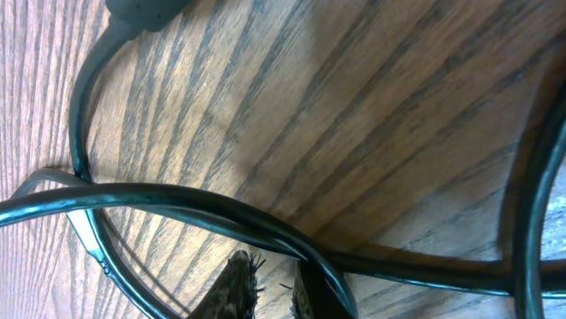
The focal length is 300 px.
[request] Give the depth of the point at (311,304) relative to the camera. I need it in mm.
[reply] 63
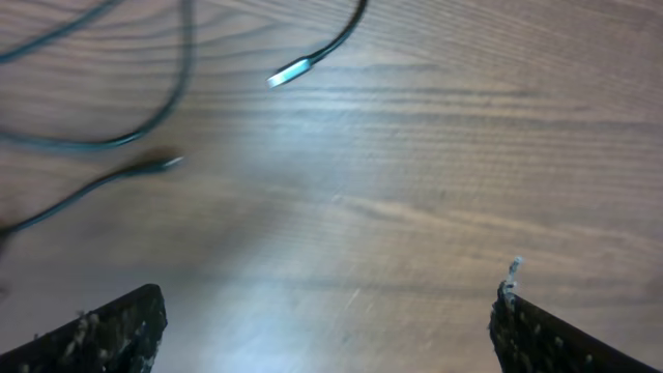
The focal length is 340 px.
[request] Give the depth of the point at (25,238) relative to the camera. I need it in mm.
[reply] 227
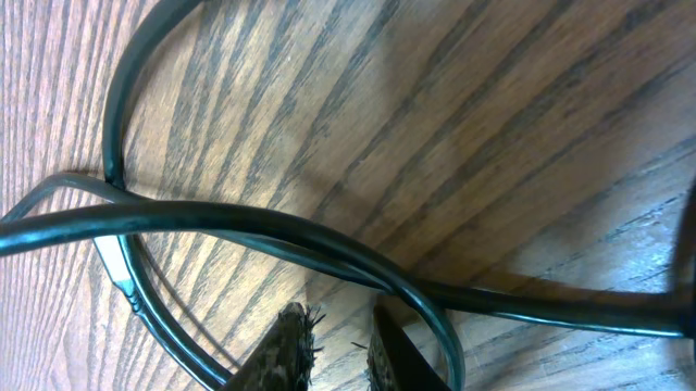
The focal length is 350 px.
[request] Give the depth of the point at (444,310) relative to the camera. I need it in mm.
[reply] 84
